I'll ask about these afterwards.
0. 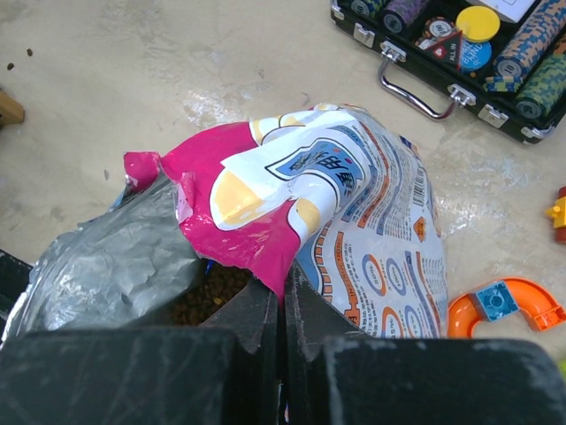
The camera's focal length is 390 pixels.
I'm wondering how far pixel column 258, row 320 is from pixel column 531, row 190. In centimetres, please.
45.9 centimetres
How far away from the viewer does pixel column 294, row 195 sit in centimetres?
13.6 centimetres
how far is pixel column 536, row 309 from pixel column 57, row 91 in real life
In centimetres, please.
64.9 centimetres
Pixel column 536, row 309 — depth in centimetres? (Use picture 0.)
39.6 centimetres
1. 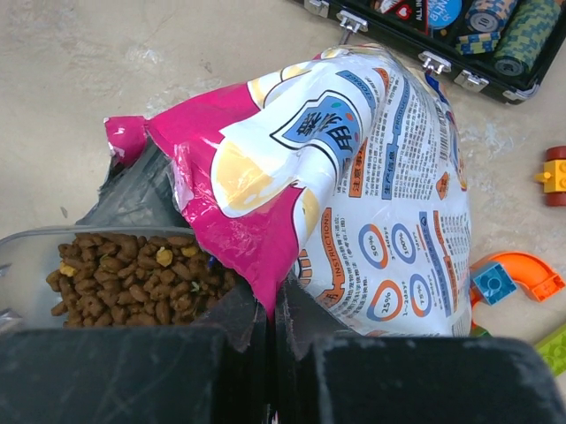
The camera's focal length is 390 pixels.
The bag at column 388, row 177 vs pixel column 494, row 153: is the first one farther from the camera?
No
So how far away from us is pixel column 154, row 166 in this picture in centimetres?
15.5 centimetres
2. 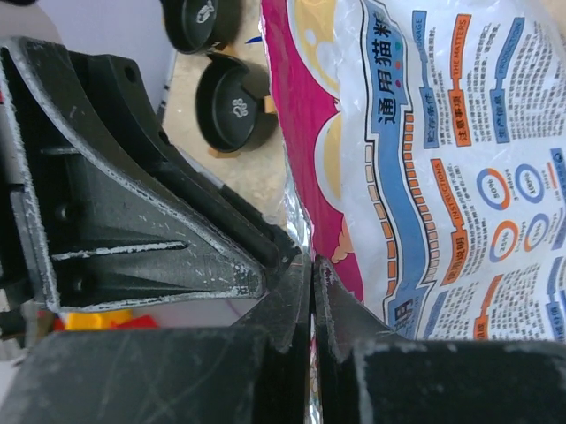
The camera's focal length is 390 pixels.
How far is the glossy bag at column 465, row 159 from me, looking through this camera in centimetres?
20.0 centimetres
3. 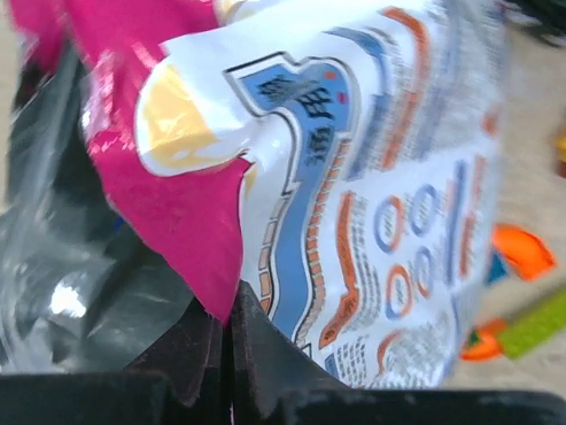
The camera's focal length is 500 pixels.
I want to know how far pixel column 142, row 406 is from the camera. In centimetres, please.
3.4 centimetres
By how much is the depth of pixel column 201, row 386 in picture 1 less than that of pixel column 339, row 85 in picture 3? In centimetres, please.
12.6 centimetres
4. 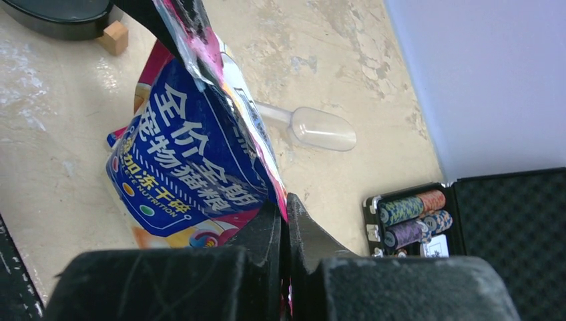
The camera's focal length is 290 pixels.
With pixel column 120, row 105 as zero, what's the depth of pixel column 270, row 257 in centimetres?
-28.0 centimetres
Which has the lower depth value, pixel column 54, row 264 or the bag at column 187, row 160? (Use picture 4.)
The bag at column 187, row 160
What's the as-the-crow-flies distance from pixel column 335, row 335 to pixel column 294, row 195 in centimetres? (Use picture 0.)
6.6 centimetres
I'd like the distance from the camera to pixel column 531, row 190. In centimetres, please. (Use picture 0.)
43.7 centimetres
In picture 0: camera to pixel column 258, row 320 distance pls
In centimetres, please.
8.6 centimetres
